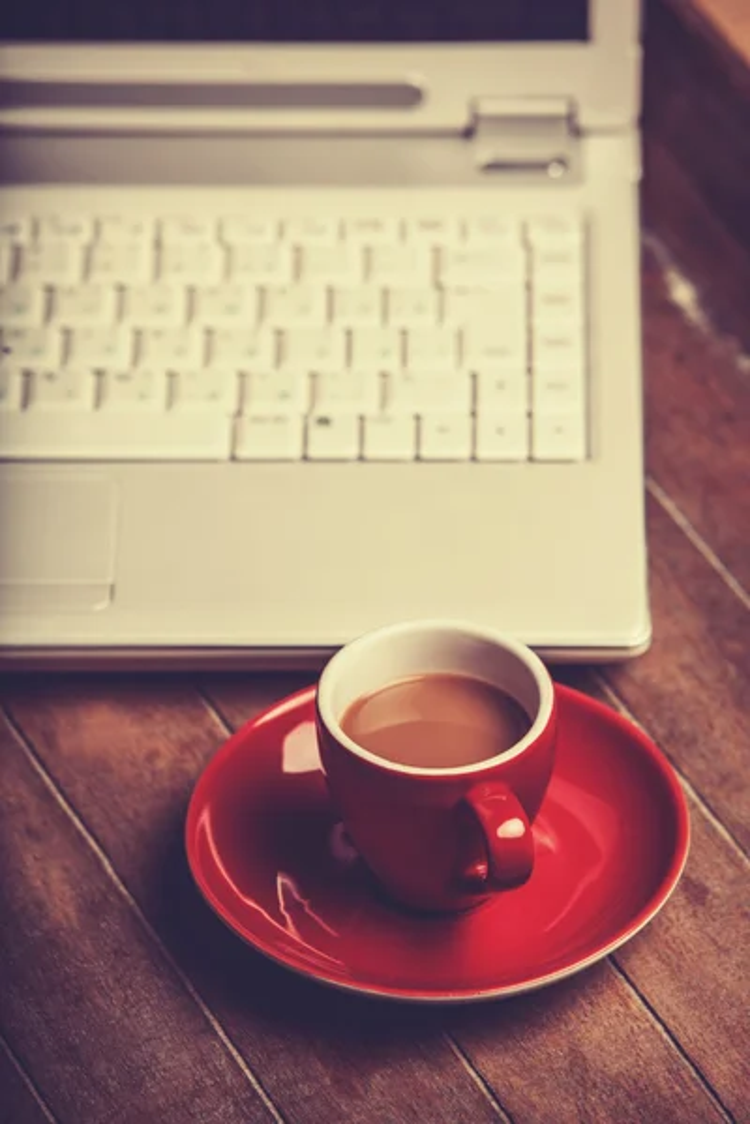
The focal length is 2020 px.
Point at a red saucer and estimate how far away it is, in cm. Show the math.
Pixel: (404, 950)
Edges: (190, 864), (685, 857)
Apparent size = sqrt((685 - 190)^2 + (864 - 857)^2) = 495 px
Physical size: about 12.1 cm
Depth = focal length * physical size / apparent size = 2020 * 12.1 / 495 = 49.4 cm
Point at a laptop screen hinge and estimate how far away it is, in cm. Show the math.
Pixel: (524, 135)
Edges: (469, 128), (576, 143)
Apparent size = sqrt((576 - 469)^2 + (143 - 128)^2) = 108 px
Physical size: about 3.3 cm
Depth = focal length * physical size / apparent size = 2020 * 3.3 / 108 = 61.7 cm
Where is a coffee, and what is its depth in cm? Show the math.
Pixel: (435, 722)
Edges: (342, 722), (529, 720)
Apparent size = sqrt((529 - 342)^2 + (722 - 720)^2) = 187 px
Physical size: about 4.5 cm
Depth = focal length * physical size / apparent size = 2020 * 4.5 / 187 = 48.6 cm
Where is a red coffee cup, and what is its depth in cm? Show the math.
Pixel: (437, 804)
Edges: (419, 624), (456, 909)
Apparent size = sqrt((456 - 419)^2 + (909 - 624)^2) = 287 px
Physical size: about 6.6 cm
Depth = focal length * physical size / apparent size = 2020 * 6.6 / 287 = 46.5 cm
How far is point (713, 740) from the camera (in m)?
0.538
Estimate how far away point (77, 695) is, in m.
0.561
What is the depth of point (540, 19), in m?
0.606
